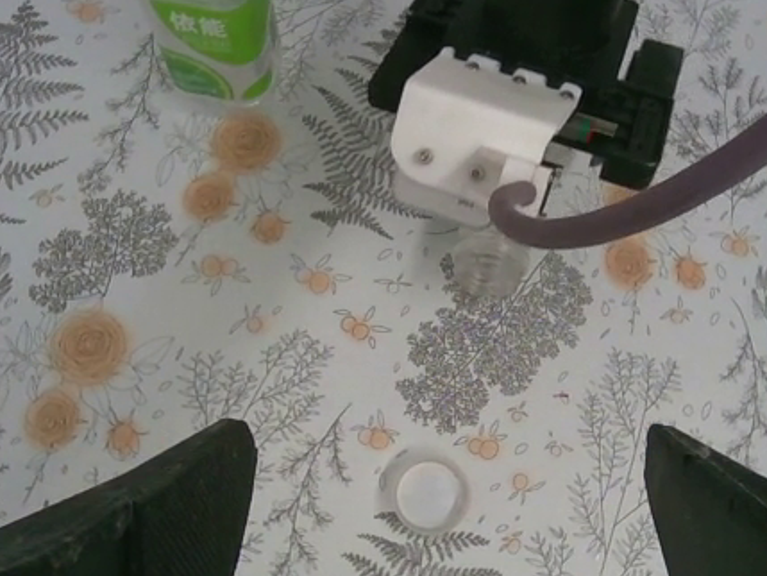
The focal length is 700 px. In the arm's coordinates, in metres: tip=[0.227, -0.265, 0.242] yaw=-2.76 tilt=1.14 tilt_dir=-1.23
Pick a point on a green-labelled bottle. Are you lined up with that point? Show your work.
Green-labelled bottle: at (204, 16)
Going straight down, the gripper lands at: (412, 499)
Offset right in the picture ≈ -0.104 m
Offset up in the picture ≈ 0.218 m
Picture right, in the arm's axes = (cos(yaw), sin(yaw)) = (cos(-2.76), sin(-2.76)) = (-0.928, -0.372)
Picture up, in the arm's axes = (-sin(yaw), cos(yaw)) = (0.372, -0.928)
Move = offset right × picture right + offset up × picture up = -0.104 × (-0.928, -0.372) + 0.218 × (0.372, -0.928) = (0.178, -0.164) m
New position = tip + move = (0.227, -0.265) + (0.178, -0.164) = (0.405, -0.429) m
Distance to move = √(0.178² + (-0.164)²) = 0.242 m
Lined up (within 0.02 m)? 0.242 ≥ 0.02, so no
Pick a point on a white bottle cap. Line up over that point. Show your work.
White bottle cap: at (426, 494)
Going straight down, the gripper lands at: (412, 499)
Offset right in the picture ≈ 0.007 m
Offset up in the picture ≈ 0.002 m
Picture right, in the arm's axes = (cos(yaw), sin(yaw)) = (cos(-2.76), sin(-2.76)) = (-0.928, -0.372)
Picture up, in the arm's axes = (-sin(yaw), cos(yaw)) = (0.372, -0.928)
Move = offset right × picture right + offset up × picture up = 0.007 × (-0.928, -0.372) + 0.002 × (0.372, -0.928) = (-0.006, -0.004) m
New position = tip + move = (0.227, -0.265) + (-0.006, -0.004) = (0.221, -0.269) m
Distance to move = √((-0.006)² + (-0.004)²) = 0.007 m
Lined up to begin with (within 0.02 m)? 0.007 < 0.02, so yes
